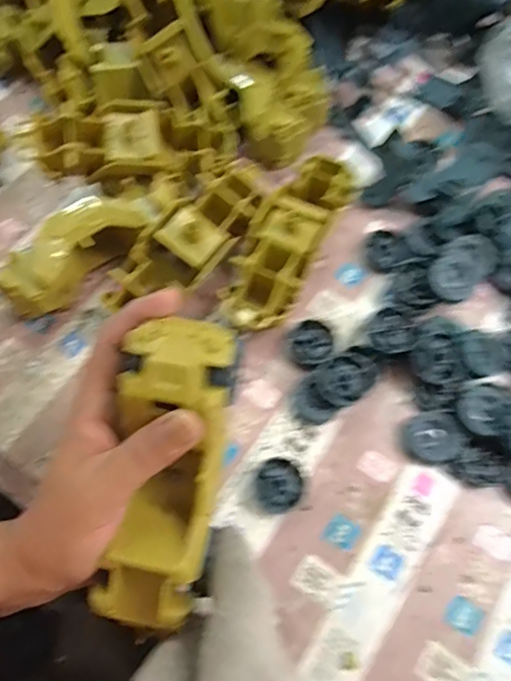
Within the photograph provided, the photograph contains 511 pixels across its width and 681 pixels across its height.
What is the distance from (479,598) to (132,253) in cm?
35.5

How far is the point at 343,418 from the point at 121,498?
0.658 feet

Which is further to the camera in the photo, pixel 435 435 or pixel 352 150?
pixel 352 150

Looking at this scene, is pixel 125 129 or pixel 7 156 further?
pixel 7 156

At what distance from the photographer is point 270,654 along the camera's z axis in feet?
0.76

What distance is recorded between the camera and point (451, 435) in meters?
0.39

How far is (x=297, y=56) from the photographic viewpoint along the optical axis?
1.617 ft

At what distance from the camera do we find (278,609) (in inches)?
13.57

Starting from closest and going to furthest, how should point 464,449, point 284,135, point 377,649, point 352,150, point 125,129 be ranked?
1. point 377,649
2. point 464,449
3. point 125,129
4. point 284,135
5. point 352,150

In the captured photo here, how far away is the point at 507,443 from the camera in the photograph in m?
0.37

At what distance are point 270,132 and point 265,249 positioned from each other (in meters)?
0.13

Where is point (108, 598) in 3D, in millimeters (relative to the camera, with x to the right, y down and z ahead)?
(-76, 134, 259)

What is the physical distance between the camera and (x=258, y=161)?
0.50 m

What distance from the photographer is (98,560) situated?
0.830 feet

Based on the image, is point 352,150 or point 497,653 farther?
point 352,150

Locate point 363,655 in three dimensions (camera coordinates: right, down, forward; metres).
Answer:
(0.071, 0.208, 0.335)

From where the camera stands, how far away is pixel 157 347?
0.26 m

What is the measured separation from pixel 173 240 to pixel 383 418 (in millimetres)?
217

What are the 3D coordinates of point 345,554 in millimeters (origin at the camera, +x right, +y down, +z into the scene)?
(63, 152, 359)

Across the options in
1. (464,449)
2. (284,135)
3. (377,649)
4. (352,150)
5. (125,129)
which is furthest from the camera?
(352,150)

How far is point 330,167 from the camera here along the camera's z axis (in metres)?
0.46

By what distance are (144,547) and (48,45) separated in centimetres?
48.8

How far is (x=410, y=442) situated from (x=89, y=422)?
0.24 m
